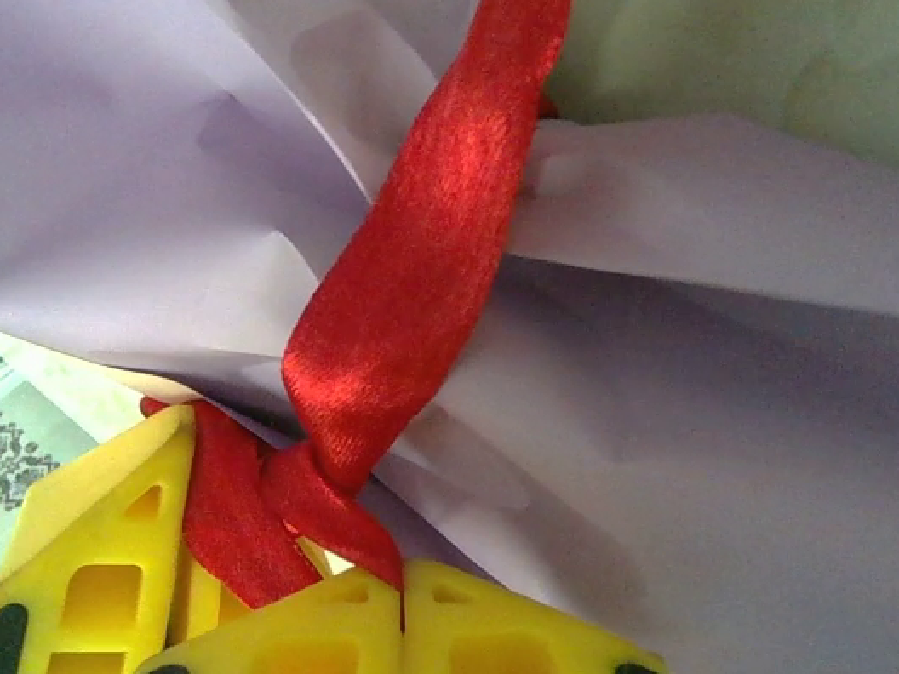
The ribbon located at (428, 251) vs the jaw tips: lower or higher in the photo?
higher
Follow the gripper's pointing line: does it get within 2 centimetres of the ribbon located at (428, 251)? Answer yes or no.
no
